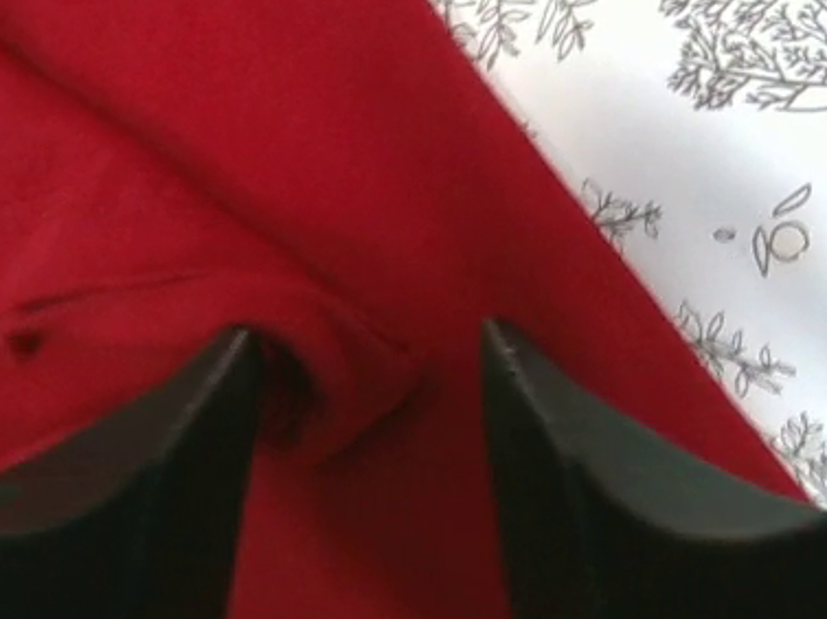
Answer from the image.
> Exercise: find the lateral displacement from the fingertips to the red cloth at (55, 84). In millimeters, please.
From here, 66 millimeters left.
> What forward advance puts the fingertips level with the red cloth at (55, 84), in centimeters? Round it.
Estimated 6 centimeters.
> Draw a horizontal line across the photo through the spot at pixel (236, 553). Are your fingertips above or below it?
In the photo, the fingertips are above the spot at pixel (236, 553).
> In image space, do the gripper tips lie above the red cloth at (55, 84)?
No.
